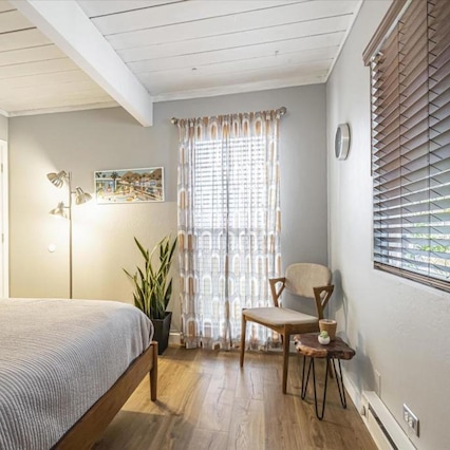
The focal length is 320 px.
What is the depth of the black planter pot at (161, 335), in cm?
293.8
